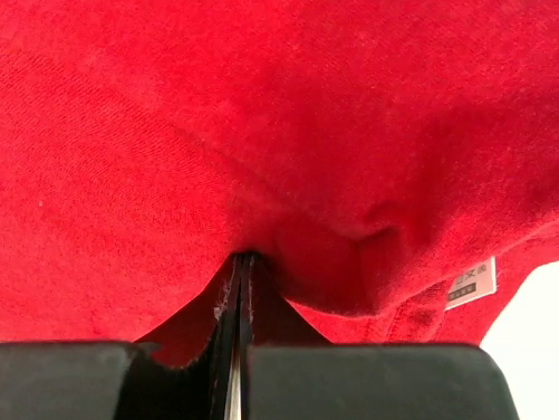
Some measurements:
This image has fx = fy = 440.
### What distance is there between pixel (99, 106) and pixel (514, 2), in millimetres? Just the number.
97

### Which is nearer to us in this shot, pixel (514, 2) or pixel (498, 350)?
pixel (514, 2)

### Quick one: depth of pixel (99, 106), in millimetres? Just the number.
111

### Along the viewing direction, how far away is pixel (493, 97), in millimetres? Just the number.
101

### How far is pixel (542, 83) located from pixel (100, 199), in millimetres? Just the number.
117

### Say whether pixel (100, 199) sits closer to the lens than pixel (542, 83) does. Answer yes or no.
No

